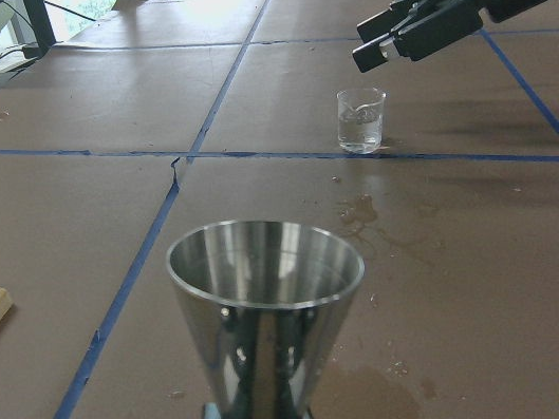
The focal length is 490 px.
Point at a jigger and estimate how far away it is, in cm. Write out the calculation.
Pixel: (278, 331)
Opposite edges: (186, 319), (342, 319)
Size in pixels = 342 − 186 = 156 px
Real size ≈ 5.8 cm
Depth = focal length × real size / size in pixels = 490 × 5.8 / 156 = 18.2 cm
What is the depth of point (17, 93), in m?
0.808
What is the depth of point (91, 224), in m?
0.474
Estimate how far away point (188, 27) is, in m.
1.035
